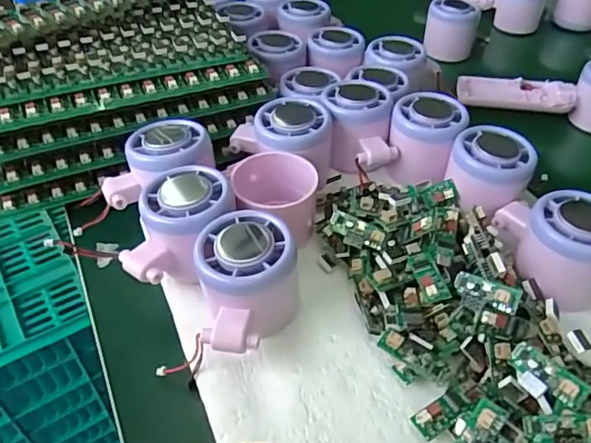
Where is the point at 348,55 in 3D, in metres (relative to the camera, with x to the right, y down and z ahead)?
(0.050, -0.156, 0.484)

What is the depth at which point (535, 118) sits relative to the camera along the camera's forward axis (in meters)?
0.487

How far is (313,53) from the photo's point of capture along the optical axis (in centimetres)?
48.5

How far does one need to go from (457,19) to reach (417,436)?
0.470 m

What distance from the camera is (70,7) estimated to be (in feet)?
1.367

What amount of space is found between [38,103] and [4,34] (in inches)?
2.50

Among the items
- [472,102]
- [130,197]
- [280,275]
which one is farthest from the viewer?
[472,102]

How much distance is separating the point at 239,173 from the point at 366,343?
14.9 cm

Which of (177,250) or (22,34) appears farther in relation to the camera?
(22,34)

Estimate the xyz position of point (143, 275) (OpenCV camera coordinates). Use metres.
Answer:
(-0.088, 0.032, 0.306)

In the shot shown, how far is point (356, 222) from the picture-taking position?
33.4 cm

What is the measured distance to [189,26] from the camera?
0.435 metres

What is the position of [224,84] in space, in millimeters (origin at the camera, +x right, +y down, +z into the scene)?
(-54, -105, 401)

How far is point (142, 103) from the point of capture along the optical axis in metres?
0.385

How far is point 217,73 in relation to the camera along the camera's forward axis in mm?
405

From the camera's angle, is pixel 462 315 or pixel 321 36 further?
pixel 321 36

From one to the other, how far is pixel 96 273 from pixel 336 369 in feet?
0.589

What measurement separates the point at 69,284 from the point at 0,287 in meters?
0.094

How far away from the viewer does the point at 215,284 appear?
0.273 meters

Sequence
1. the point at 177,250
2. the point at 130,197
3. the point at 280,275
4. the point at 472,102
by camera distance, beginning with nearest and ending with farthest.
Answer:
the point at 280,275, the point at 177,250, the point at 130,197, the point at 472,102

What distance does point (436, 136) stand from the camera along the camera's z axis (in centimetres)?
36.1

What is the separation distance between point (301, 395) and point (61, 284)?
61.8 cm

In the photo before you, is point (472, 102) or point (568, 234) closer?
point (568, 234)
